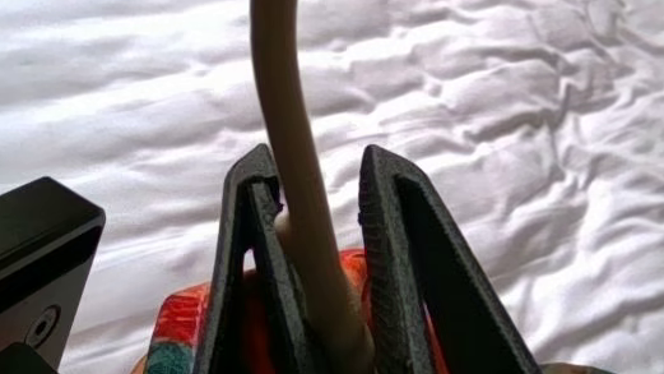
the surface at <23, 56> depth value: 23.8 inches
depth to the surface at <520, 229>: 26.6 inches
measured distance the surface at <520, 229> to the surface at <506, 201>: 1.0 inches
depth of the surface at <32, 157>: 22.4 inches
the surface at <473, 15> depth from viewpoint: 30.6 inches
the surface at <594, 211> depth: 27.9 inches
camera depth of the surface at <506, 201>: 27.0 inches
